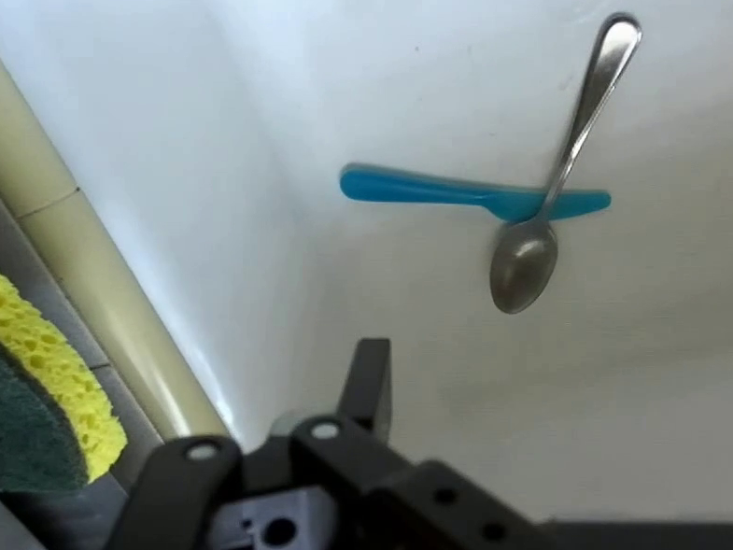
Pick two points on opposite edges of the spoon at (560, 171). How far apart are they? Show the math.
Actual size ~ 20.2 cm
Edges: (502, 311), (626, 15)
Apparent size = sqrt((626 - 502)**2 + (311 - 15)**2) = 321 px
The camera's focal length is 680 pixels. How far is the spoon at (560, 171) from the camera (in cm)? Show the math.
Distance = focal length * actual size / apparent size = 680 * 20.2 / 321 = 42.8 cm
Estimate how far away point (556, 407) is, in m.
0.534
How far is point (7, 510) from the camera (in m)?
0.282
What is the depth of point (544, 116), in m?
0.420
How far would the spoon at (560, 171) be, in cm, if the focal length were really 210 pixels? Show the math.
Distance = focal length * actual size / apparent size = 210 * 20.2 / 321 = 13.2 cm
